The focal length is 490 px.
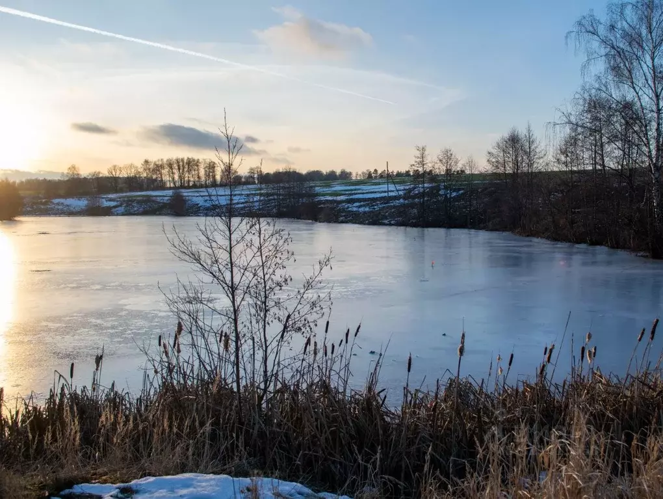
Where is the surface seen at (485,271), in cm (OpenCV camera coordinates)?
(383, 55, 1216)

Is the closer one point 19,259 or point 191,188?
point 19,259

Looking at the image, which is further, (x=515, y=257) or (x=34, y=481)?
(x=515, y=257)

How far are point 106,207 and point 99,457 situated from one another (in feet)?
210

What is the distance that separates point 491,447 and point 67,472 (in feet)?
6.94

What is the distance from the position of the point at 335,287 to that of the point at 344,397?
651 cm

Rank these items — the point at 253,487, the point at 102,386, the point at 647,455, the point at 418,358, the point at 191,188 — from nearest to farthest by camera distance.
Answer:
1. the point at 253,487
2. the point at 647,455
3. the point at 102,386
4. the point at 418,358
5. the point at 191,188

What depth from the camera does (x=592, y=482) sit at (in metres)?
2.07

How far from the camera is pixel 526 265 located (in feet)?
44.1

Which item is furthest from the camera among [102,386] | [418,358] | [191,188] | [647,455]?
[191,188]

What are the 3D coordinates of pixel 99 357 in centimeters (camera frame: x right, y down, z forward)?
(-162, 75, 341)

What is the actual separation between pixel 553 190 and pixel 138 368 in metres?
25.4

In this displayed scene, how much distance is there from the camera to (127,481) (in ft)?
7.43

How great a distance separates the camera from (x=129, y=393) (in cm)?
392

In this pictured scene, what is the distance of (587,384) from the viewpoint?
359cm

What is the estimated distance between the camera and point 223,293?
9109mm

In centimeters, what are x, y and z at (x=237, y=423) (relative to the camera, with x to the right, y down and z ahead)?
(-61, 114, 318)

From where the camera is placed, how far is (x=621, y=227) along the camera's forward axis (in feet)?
57.5

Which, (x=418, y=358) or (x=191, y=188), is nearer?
(x=418, y=358)

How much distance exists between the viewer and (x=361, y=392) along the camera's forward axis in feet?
11.9

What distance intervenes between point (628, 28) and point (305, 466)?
52.6 ft

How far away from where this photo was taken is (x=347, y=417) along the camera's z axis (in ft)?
10.2

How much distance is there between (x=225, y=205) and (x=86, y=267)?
1030 cm
